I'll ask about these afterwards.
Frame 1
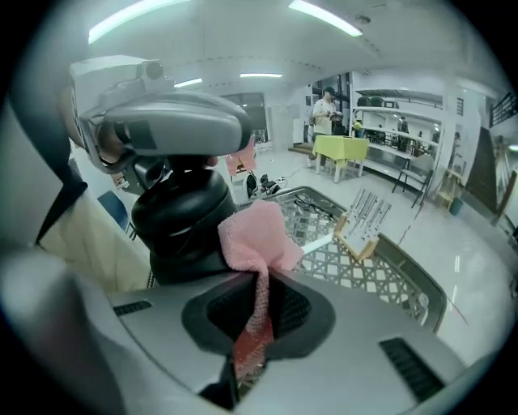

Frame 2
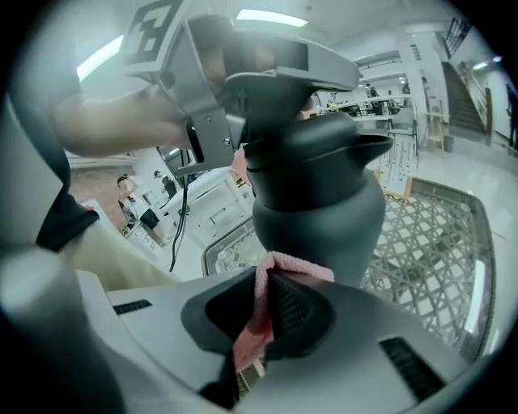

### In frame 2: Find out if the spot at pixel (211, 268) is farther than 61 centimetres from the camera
no

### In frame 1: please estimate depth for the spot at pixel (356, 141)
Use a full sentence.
The spot at pixel (356, 141) has a depth from the camera of 155.9 centimetres.

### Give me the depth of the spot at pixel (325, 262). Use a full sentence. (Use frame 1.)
The scene depth at the spot at pixel (325, 262) is 24.6 centimetres.

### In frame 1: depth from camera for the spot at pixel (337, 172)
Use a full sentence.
The scene depth at the spot at pixel (337, 172) is 178.9 centimetres.

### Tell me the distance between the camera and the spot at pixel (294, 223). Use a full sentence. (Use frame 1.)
From where the picture was taken, the spot at pixel (294, 223) is about 36.3 centimetres away.

